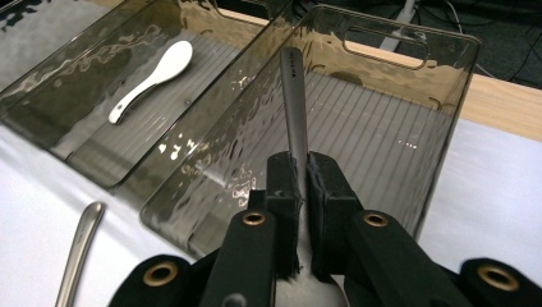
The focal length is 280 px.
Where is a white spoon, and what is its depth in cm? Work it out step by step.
Pixel: (154, 77)
Edges: (112, 123), (191, 44)
Size in the image = sqrt((191 - 112)^2 + (123 - 44)^2) = 112 px
Real size ≈ 13.5 cm
Depth = focal length * real size / size in the image = 280 * 13.5 / 112 = 33.8 cm
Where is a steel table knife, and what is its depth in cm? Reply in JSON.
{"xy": [76, 255], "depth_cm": 24.4}
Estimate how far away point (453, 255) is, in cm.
21.1
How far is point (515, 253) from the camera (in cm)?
20.6
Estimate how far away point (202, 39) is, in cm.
39.2
